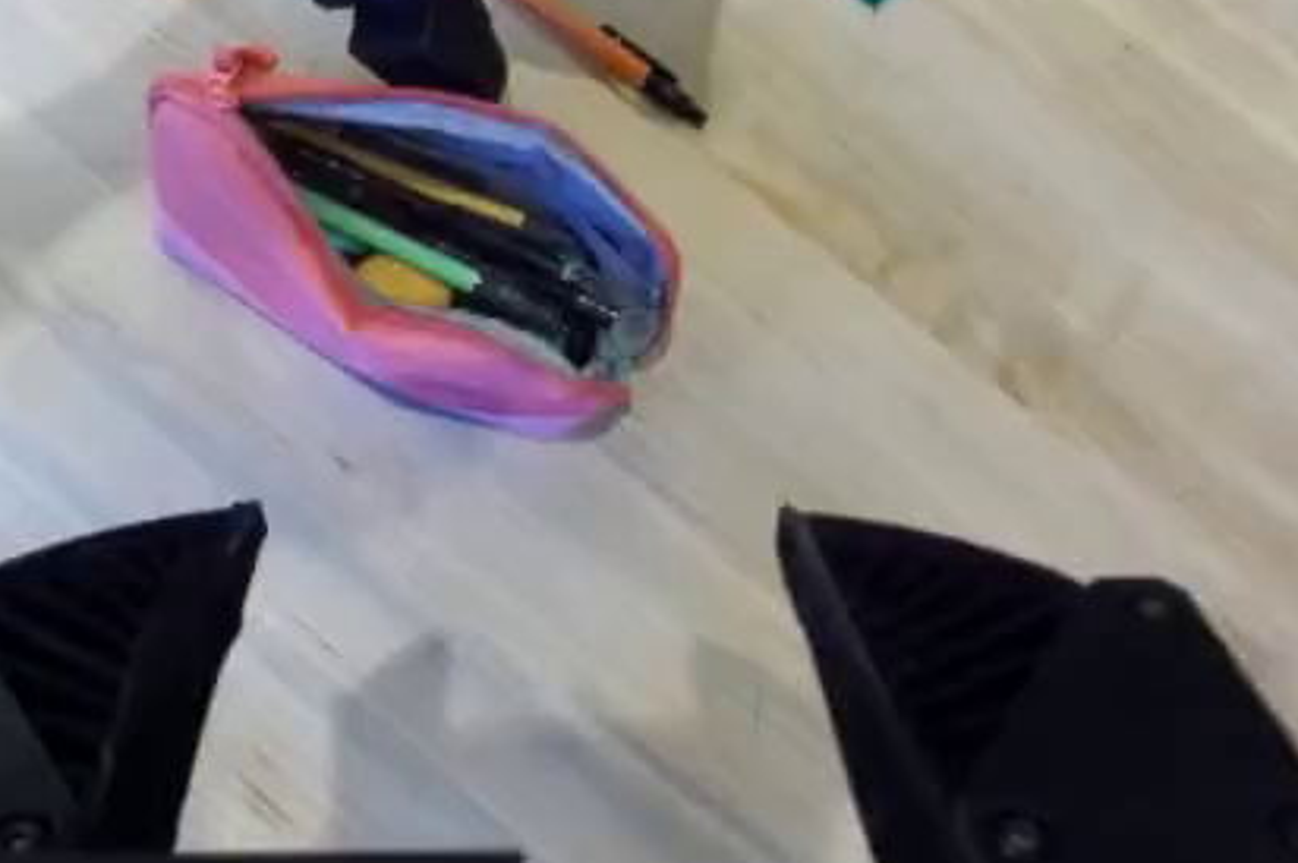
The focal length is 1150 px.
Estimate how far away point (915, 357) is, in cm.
51.5
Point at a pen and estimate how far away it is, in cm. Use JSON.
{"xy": [597, 39], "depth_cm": 52.5}
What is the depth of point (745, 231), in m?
0.521
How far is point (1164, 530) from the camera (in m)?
0.507
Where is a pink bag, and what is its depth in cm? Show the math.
Position in the image: (470, 370)
Edges: (156, 180), (672, 309)
Apparent size = sqrt((672 - 156)^2 + (309 - 180)^2) = 532 px
True size ≈ 21.4 cm
Depth = focal length * true size / apparent size = 1150 * 21.4 / 532 = 46.3 cm
